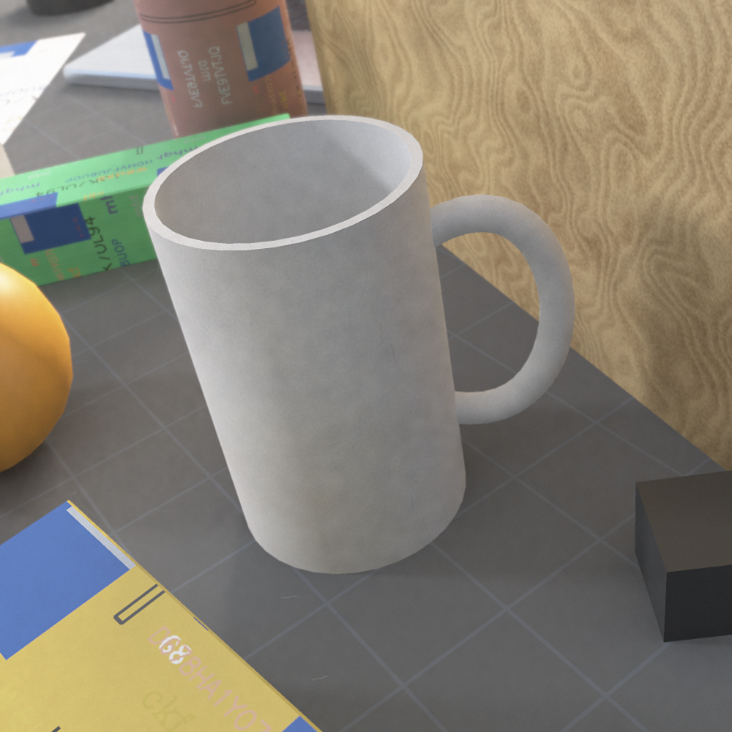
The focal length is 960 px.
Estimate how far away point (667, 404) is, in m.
0.308
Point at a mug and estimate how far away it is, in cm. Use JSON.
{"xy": [338, 330], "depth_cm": 23.3}
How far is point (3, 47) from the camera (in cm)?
77.6
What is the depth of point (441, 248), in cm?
42.2
